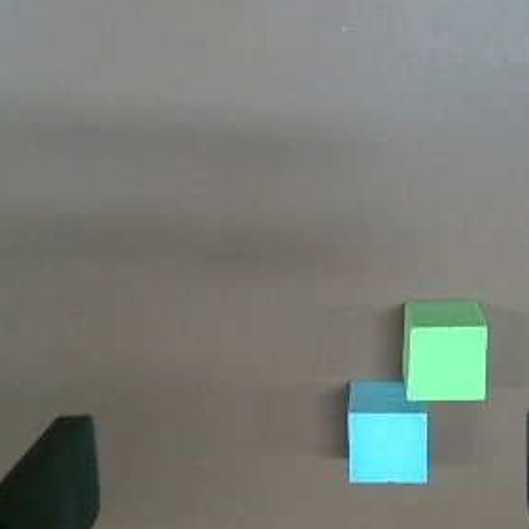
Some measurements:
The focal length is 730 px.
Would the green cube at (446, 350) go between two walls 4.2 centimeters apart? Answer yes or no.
No.
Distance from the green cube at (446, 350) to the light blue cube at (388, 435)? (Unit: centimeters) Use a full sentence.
In the real scene, the light blue cube at (388, 435) and the green cube at (446, 350) are separated by 8.3 centimeters, point to point.
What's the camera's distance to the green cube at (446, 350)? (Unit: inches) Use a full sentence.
The distance between the lens and the green cube at (446, 350) is 21.8 inches.
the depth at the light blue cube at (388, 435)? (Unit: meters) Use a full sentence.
From where the picture was taken, the light blue cube at (388, 435) is about 0.566 meters away.
